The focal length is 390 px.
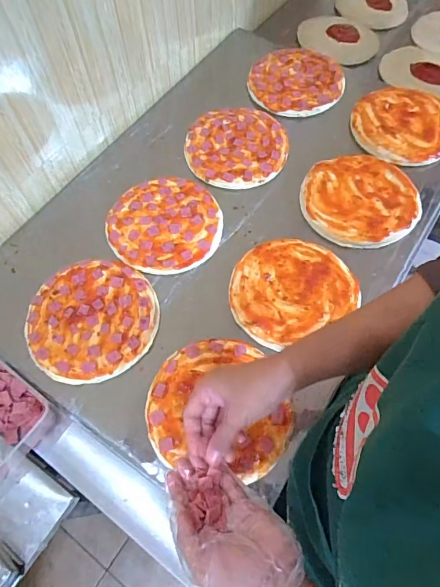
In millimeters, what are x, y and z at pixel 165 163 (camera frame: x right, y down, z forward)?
(-108, -257, 779)

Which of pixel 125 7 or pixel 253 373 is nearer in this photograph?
pixel 253 373

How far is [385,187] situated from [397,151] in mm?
90

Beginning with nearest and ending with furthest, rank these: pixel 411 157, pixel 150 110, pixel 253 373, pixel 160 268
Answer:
pixel 253 373
pixel 160 268
pixel 411 157
pixel 150 110

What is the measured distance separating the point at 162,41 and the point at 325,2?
681mm

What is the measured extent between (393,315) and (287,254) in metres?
0.303

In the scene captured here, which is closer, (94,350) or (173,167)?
(94,350)

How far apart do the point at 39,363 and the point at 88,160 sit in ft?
1.359

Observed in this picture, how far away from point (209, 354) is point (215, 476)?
185mm

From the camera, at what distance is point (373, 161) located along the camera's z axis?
74.6 cm

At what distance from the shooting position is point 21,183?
0.674 m

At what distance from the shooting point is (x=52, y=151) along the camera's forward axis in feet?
2.265

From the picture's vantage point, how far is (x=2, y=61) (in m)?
0.541

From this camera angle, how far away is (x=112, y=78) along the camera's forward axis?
0.719m

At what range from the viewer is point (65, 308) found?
0.617 meters

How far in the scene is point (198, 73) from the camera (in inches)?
35.23

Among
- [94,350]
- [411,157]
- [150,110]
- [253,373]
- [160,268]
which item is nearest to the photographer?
[253,373]

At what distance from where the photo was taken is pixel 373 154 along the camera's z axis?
2.480ft

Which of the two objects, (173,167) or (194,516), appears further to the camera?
(173,167)

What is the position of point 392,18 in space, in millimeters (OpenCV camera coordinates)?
(474, -756, 1087)

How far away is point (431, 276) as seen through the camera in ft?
1.259

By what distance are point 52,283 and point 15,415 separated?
0.204m

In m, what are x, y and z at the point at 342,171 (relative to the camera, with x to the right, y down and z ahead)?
(0.227, -0.226, 0.730)
